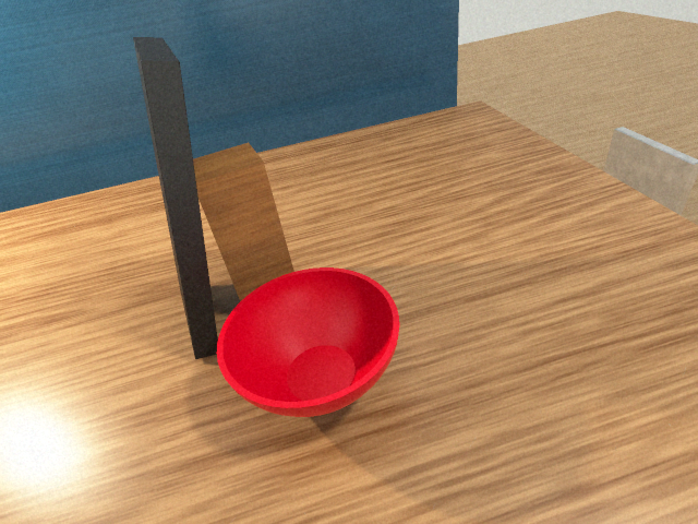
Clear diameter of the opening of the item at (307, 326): 12.8 cm
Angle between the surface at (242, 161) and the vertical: 90 deg
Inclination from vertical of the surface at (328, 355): 90 deg
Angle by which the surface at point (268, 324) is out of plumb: 33 deg
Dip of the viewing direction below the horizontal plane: 38 deg
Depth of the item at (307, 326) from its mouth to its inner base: 5.6 cm
